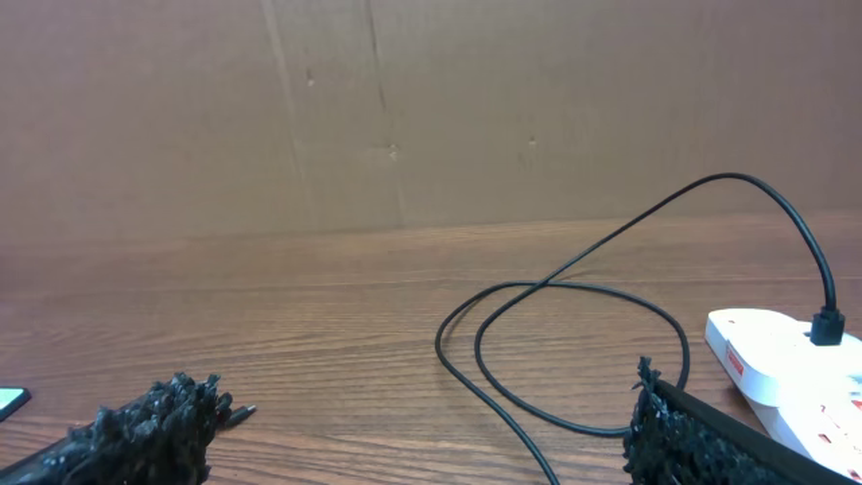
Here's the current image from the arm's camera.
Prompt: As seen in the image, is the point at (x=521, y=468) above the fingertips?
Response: No.

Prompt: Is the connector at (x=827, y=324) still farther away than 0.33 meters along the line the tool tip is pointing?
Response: no

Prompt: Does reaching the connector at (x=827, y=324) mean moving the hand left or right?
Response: The side of the gripper that the connector at (x=827, y=324) is on is the right.

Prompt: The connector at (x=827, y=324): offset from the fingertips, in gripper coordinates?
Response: The hand-frame displacement from the fingertips to the connector at (x=827, y=324) is 0.238 meters right, 0.082 meters down and 0.145 meters forward.

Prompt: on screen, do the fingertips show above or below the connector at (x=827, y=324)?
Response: The fingertips appear below the connector at (x=827, y=324) in the picture.

